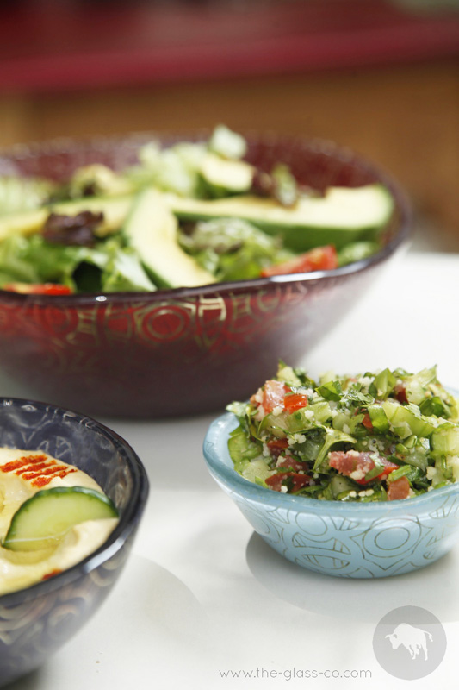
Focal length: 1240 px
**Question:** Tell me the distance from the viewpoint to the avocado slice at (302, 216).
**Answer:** Around 54.1 centimeters.

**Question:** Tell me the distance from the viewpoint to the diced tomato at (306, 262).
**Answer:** Around 49.6 centimeters.

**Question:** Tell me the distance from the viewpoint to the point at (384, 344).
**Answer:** Around 54.2 centimeters.

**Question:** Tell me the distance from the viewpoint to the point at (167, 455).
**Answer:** Around 45.1 centimeters.

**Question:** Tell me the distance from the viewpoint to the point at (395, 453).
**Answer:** Around 36.3 centimeters.

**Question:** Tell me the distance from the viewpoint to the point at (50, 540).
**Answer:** Around 34.0 centimeters.

